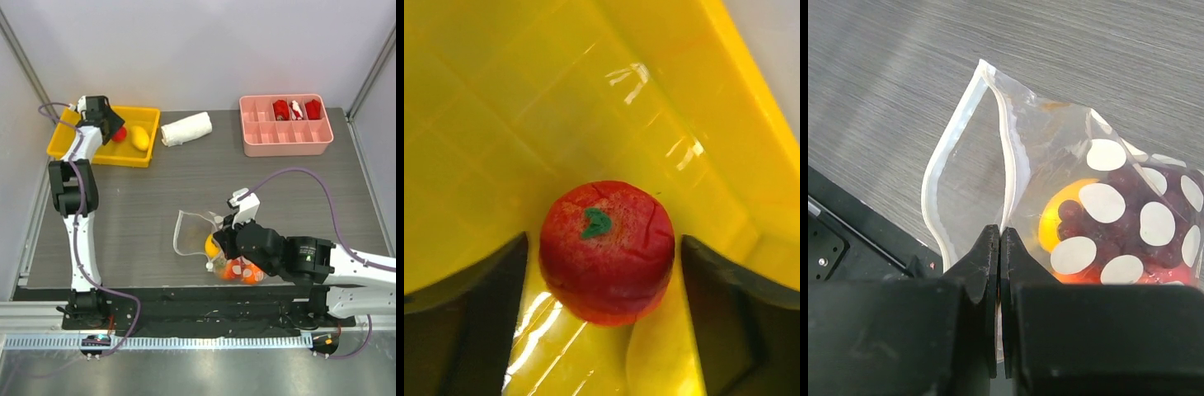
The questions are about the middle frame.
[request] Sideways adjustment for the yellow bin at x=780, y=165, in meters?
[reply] 0.096 m right
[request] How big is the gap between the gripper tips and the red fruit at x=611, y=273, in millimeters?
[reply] 25 mm
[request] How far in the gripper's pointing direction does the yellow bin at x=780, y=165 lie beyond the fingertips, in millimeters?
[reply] 48 mm
